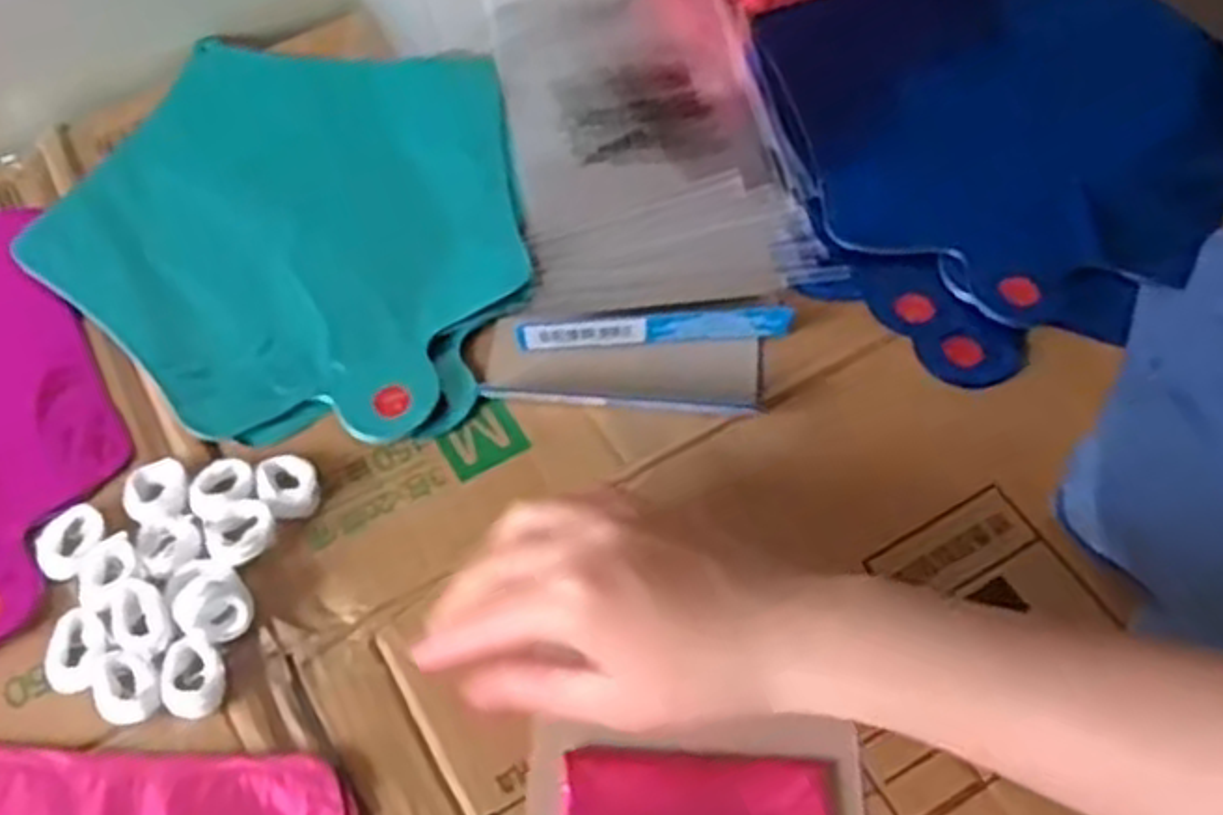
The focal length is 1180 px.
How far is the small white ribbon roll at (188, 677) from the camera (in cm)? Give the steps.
Endpoints: (192, 634), (192, 721)
True size ≈ 3.1 cm
Apparent size = 721 − 634 = 87 px
Depth = focal length × true size / apparent size = 1180 × 3.1 / 87 = 42.0 cm
